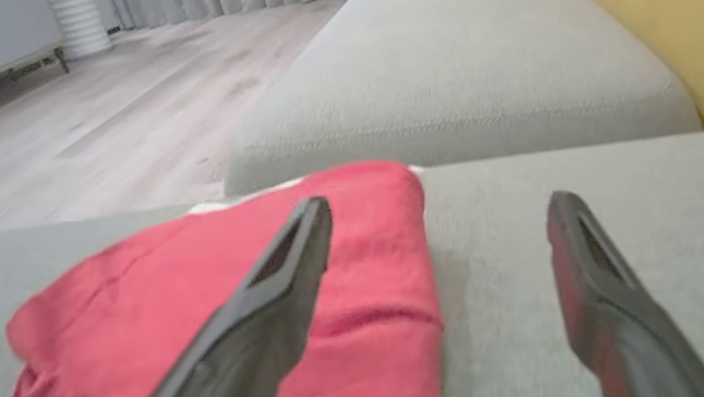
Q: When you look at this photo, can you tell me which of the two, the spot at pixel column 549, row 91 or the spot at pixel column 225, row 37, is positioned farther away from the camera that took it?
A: spot at pixel column 225, row 37
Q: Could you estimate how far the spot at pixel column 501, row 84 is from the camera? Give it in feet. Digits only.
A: 1.9
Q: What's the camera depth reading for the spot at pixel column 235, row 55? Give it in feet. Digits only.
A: 8.4
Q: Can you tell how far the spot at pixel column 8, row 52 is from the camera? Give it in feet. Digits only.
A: 8.4
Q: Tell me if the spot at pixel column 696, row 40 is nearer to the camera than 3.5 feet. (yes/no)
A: yes
